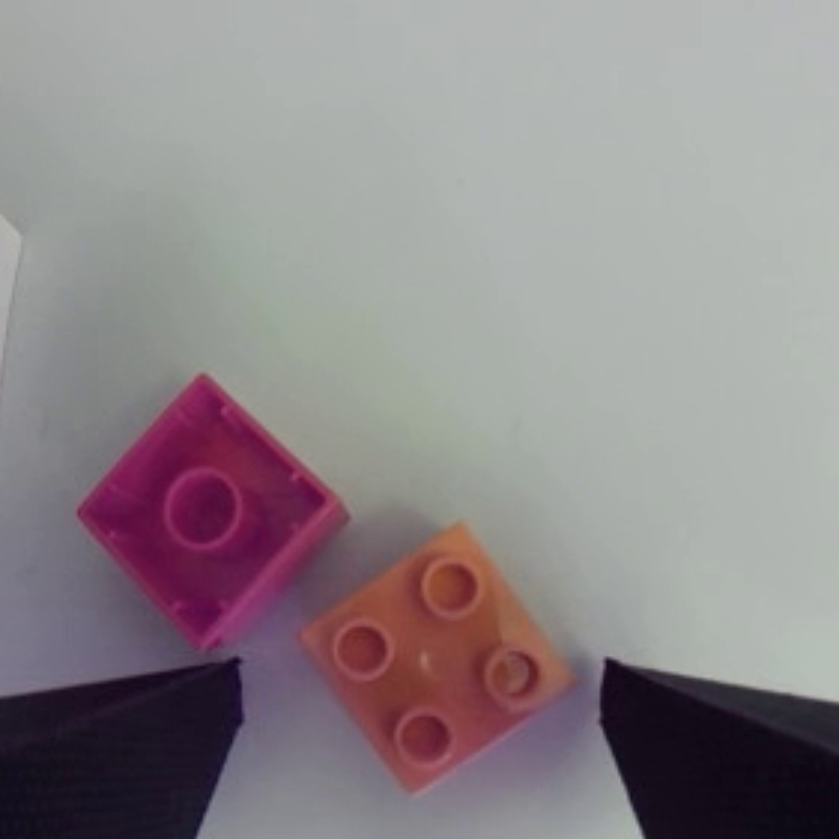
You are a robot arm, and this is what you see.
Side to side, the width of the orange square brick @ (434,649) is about 0.03 metres.
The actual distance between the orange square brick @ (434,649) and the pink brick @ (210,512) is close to 0.04 metres.
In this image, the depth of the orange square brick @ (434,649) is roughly 0.10 metres.
